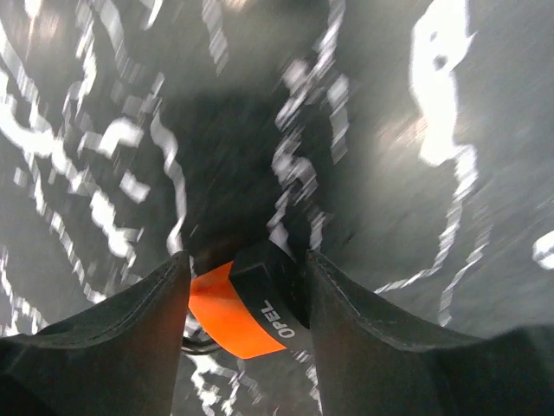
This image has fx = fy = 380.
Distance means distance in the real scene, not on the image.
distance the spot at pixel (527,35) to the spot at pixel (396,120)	1.6 in
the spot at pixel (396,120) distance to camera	4.8 in
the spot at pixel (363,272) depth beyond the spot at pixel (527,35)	1.8 in
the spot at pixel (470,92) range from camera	4.6 in
